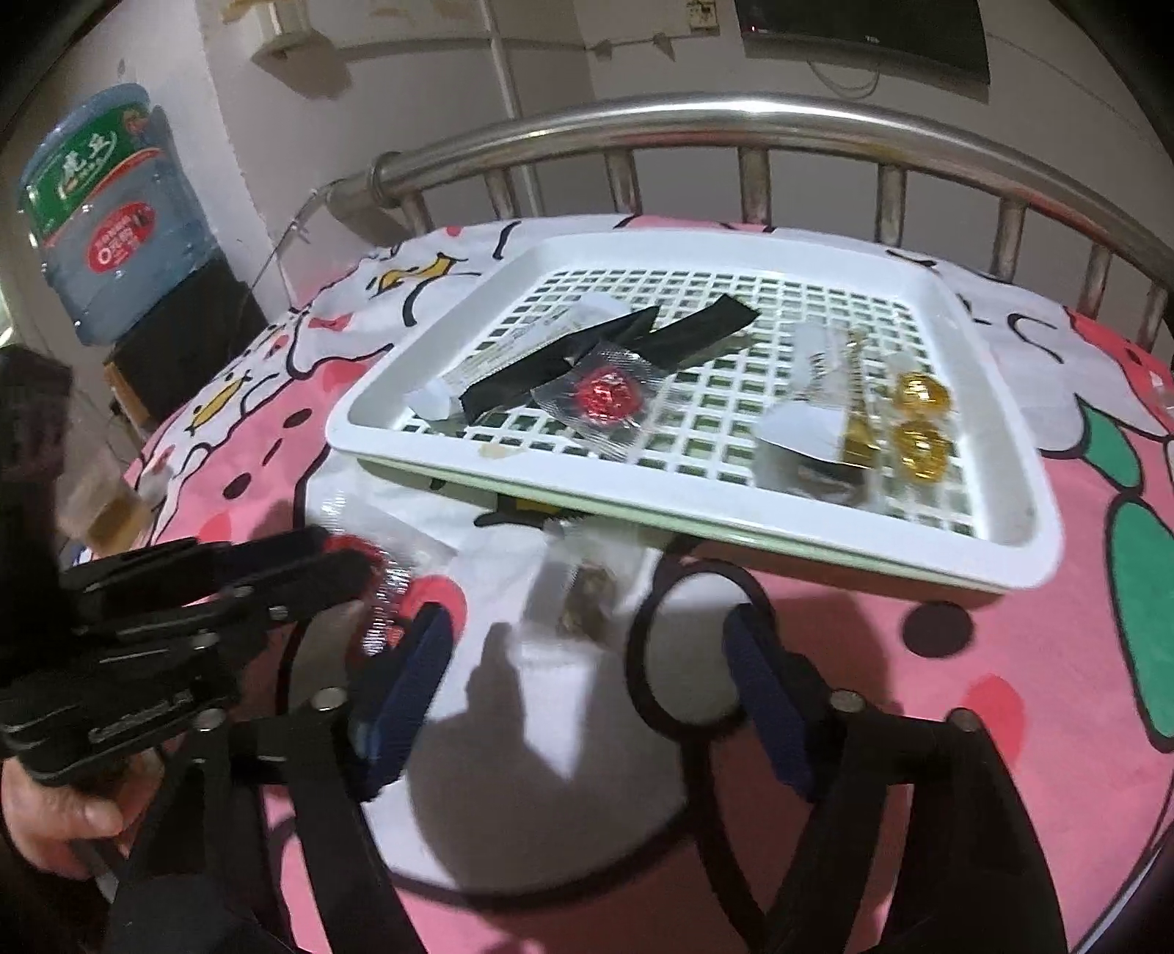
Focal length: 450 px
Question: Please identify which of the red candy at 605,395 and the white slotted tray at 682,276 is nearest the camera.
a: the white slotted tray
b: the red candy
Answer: b: the red candy

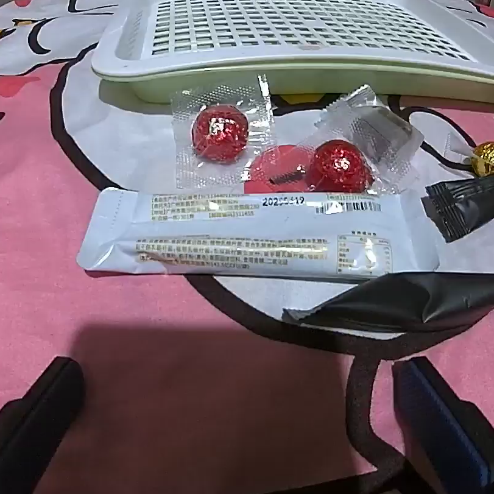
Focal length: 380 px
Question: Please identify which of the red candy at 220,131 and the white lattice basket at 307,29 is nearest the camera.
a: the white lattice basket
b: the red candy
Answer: b: the red candy

